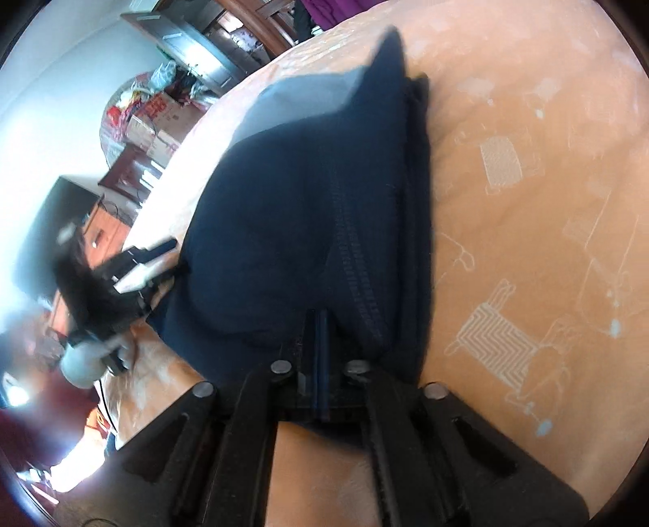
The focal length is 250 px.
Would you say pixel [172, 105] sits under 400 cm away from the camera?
yes
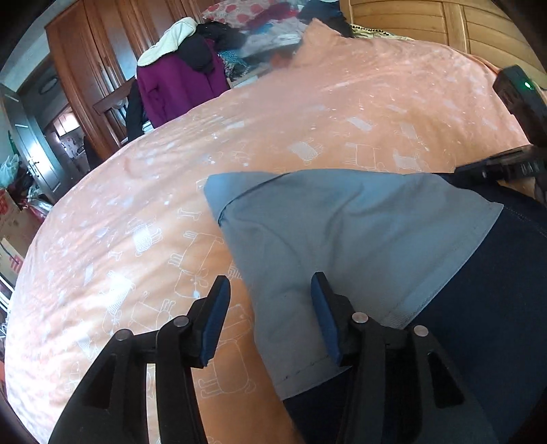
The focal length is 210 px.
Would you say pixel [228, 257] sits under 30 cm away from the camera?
yes
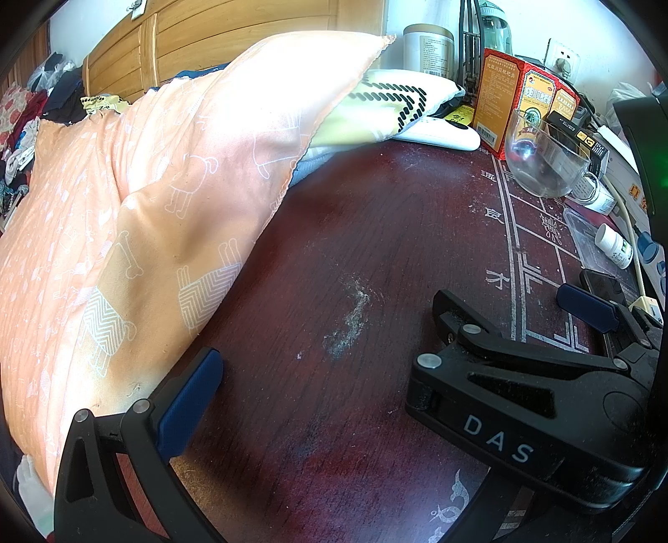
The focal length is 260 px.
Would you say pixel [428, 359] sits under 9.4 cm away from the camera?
yes
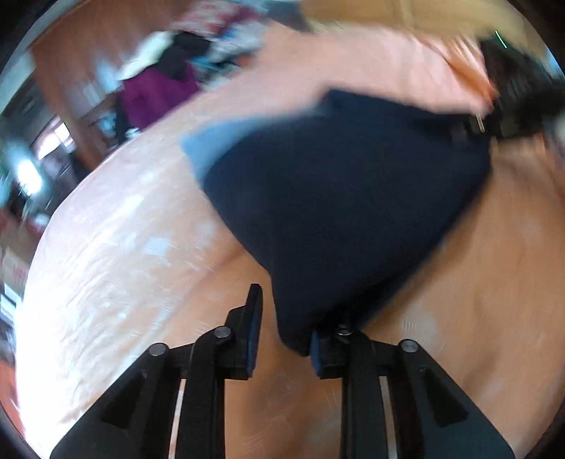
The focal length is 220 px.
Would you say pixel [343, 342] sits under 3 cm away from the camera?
no
